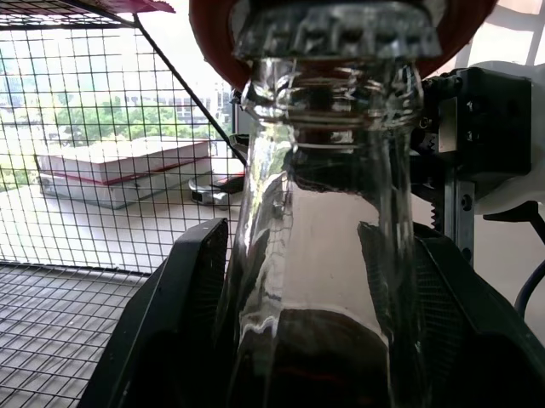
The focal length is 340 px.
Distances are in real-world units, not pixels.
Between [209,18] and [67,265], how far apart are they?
1.046ft

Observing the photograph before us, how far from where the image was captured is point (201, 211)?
18.19 inches

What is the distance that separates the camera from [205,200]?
48.5 cm

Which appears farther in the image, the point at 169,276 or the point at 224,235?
the point at 224,235

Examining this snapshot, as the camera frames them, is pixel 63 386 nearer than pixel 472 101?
No

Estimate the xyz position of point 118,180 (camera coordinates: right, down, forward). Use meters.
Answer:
(-0.210, -0.035, 0.457)

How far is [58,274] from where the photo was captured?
29.9cm

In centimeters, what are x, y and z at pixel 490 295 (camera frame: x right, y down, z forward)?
(4.1, 1.7, 6.3)

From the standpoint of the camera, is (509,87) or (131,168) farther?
(131,168)

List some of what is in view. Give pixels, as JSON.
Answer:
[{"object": "cap", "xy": [335, 30]}]

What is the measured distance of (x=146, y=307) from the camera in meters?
0.06

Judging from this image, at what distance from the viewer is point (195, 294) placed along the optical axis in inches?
2.56

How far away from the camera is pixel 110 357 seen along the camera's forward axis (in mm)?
59

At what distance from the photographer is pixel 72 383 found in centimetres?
19.2

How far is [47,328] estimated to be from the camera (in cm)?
23.4

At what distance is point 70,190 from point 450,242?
53.6 centimetres

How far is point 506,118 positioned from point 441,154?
0.086 feet

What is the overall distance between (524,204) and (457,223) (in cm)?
5.0
